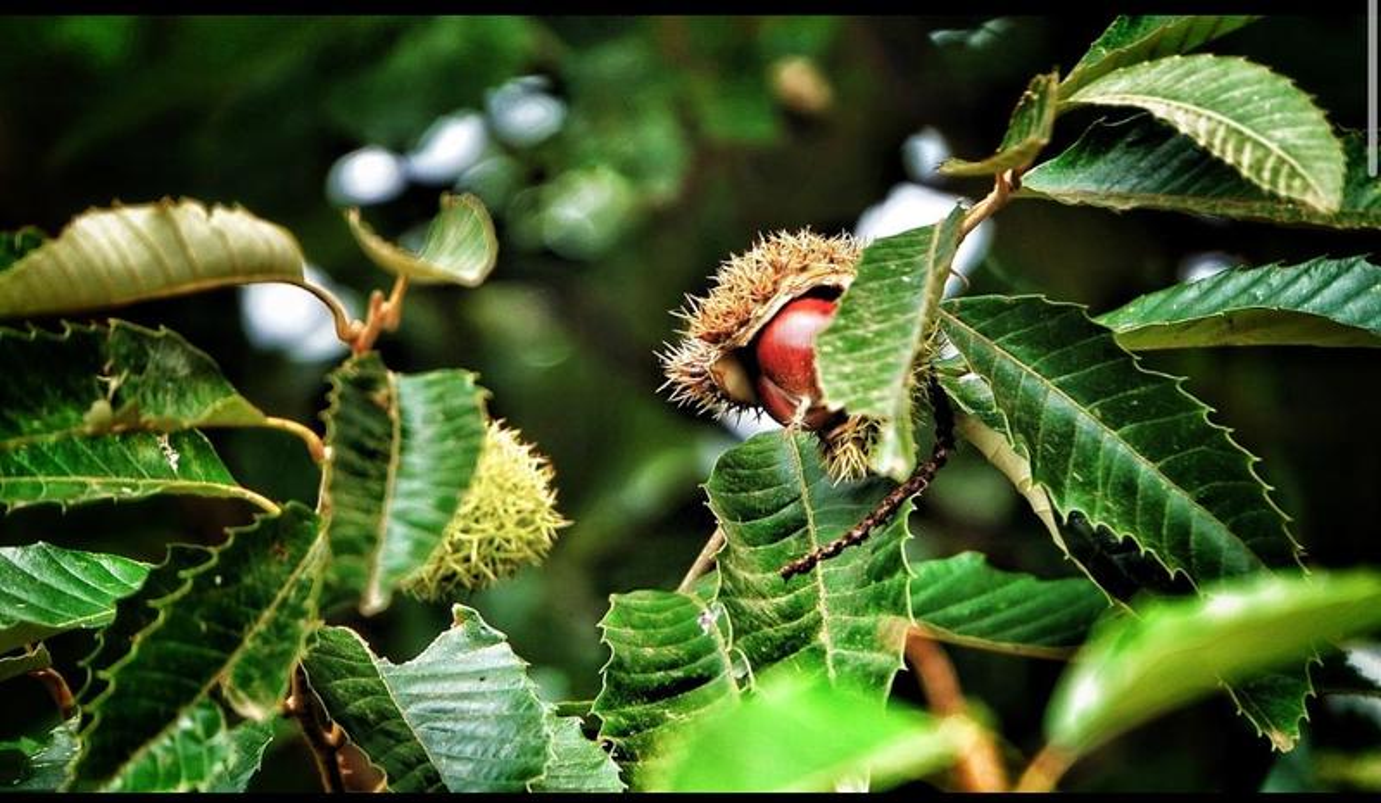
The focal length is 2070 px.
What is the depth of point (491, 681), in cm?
46.4
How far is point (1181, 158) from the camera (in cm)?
46.9
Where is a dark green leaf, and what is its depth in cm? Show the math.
Location: (1119, 439)
Edges: (953, 301), (1292, 563)
Span in the image = √((1292 − 953)² + (563 − 301)²) = 428 px
True span ≈ 9.5 cm
Depth = focal length × true span ÷ span in the image = 2070 × 9.5 ÷ 428 = 45.9 cm
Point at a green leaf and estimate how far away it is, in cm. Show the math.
Location: (1117, 556)
Edges: (945, 387), (1297, 726)
Span in the image = √((1297 − 945)² + (726 − 387)²) = 489 px
True span ≈ 11.5 cm
Depth = focal length × true span ÷ span in the image = 2070 × 11.5 ÷ 489 = 48.7 cm
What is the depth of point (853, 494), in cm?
48.7
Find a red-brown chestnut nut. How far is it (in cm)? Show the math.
Location: (793, 363)
Edges: (789, 422), (798, 299)
Span in the image = √((798 − 789)² + (422 − 299)²) = 123 px
True span ≈ 2.9 cm
Depth = focal length × true span ÷ span in the image = 2070 × 2.9 ÷ 123 = 48.8 cm
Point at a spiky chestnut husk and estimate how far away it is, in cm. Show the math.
Location: (741, 322)
Edges: (758, 239), (834, 477)
Span in the image = √((834 − 758)² + (477 − 239)²) = 250 px
True span ≈ 6.1 cm
Depth = focal length × true span ÷ span in the image = 2070 × 6.1 ÷ 250 = 50.5 cm
